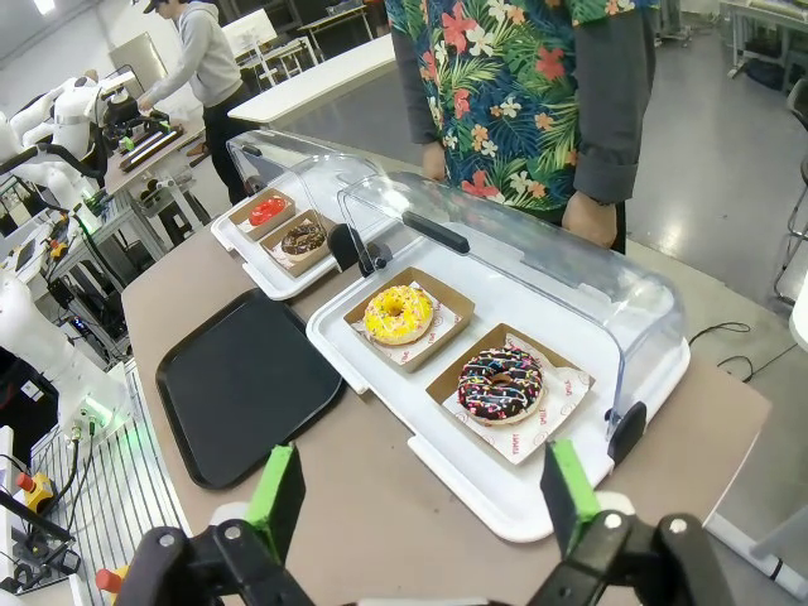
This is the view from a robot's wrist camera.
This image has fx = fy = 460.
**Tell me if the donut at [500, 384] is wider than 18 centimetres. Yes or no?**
No

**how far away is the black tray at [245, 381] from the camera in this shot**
65.4 centimetres

